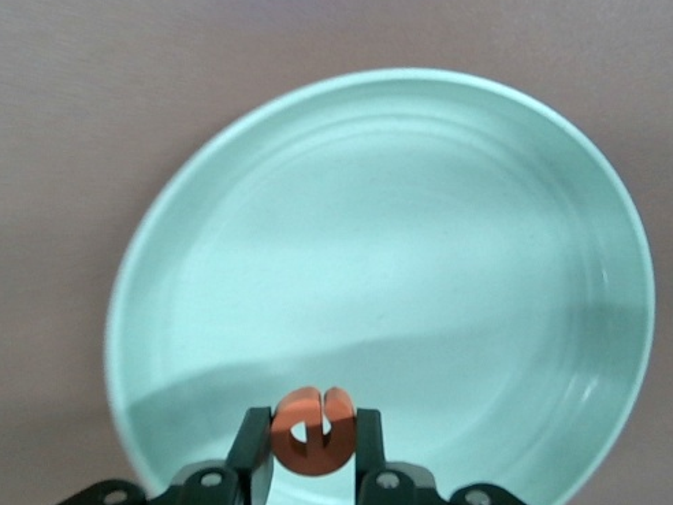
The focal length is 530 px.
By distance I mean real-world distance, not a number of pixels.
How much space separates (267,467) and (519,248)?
12.4 centimetres

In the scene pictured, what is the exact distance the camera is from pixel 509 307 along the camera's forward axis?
0.213 m

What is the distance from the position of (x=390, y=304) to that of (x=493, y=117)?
7.9 cm

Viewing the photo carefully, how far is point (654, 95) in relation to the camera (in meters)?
0.204

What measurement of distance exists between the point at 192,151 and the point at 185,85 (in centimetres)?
2.2

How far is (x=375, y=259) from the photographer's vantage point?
0.200 metres

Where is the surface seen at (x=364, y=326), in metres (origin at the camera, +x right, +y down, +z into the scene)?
(0.011, 0.029, 0.206)

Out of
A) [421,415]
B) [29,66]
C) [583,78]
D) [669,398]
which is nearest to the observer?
[29,66]

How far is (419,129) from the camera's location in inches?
7.30

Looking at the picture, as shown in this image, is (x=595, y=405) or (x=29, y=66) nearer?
(x=29, y=66)

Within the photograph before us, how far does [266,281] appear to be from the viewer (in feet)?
0.642

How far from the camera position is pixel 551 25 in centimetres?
19.3

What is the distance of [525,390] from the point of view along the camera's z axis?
0.725 feet

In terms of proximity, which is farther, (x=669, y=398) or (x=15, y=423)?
(x=669, y=398)

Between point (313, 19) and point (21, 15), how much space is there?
94 millimetres

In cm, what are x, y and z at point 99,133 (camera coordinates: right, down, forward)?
(-8.1, -4.1, 18.2)

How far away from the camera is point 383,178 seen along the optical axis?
0.192m

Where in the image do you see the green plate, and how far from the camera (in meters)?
(430, 234), 0.201 meters
